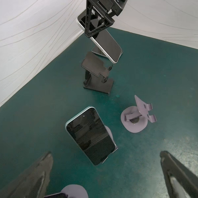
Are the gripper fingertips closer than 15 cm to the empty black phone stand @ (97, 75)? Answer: no
